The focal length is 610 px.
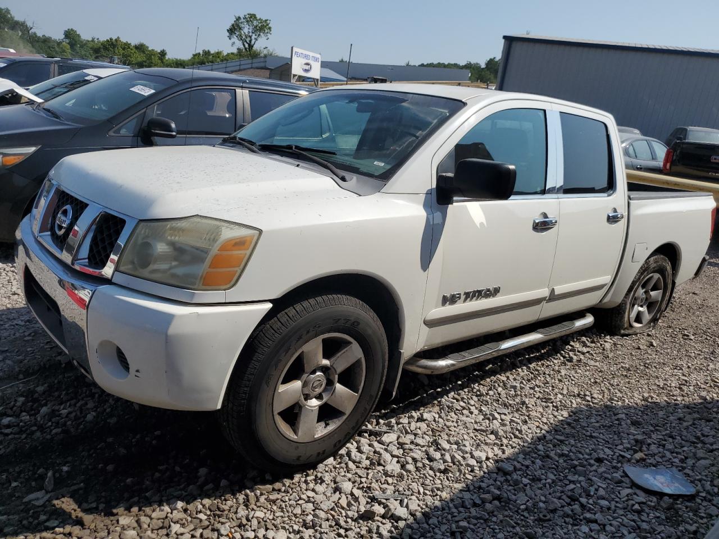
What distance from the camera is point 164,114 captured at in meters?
5.57

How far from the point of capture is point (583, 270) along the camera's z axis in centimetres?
403

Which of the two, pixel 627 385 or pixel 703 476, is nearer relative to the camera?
pixel 703 476

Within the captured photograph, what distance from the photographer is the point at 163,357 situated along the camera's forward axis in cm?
217

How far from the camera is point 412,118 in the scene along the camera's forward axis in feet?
10.6

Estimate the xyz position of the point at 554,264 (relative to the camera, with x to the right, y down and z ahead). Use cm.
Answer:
(120, -3, 372)

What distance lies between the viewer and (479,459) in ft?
10.1

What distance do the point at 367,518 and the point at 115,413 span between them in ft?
4.53

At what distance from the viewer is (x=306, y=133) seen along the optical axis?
352 centimetres

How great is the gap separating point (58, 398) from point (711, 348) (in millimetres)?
4926

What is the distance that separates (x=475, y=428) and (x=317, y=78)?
26.5m

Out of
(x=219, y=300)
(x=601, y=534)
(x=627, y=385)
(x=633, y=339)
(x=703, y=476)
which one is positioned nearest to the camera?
(x=219, y=300)

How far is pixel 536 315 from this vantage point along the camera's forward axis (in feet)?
12.6

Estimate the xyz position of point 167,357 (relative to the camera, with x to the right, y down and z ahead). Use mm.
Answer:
(-688, 316, 2174)

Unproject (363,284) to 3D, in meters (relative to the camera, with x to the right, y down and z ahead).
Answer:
(0.02, 0.07, 2.80)

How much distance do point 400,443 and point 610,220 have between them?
2176mm

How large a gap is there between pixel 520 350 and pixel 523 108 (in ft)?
6.39

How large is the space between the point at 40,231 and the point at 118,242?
2.61 feet

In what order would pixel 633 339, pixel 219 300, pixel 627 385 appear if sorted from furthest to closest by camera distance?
1. pixel 633 339
2. pixel 627 385
3. pixel 219 300

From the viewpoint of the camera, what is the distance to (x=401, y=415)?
3.41 m

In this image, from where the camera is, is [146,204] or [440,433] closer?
[146,204]

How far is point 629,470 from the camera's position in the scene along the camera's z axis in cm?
314

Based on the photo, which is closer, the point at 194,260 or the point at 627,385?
the point at 194,260
